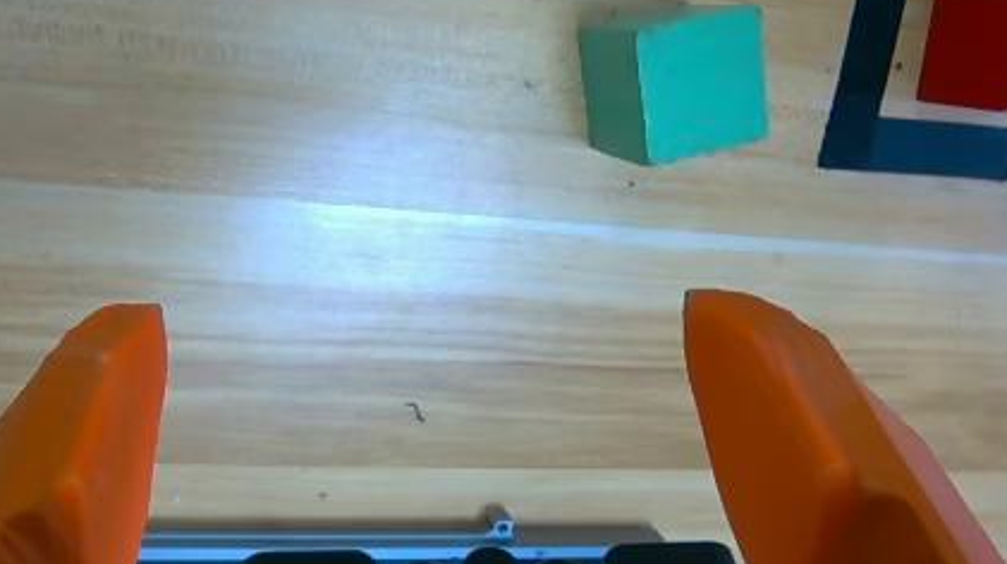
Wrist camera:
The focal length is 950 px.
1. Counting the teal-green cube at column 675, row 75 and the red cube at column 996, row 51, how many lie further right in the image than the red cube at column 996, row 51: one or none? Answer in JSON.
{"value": "none"}
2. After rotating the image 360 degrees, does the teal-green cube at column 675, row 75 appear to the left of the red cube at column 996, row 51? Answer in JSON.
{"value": "yes"}
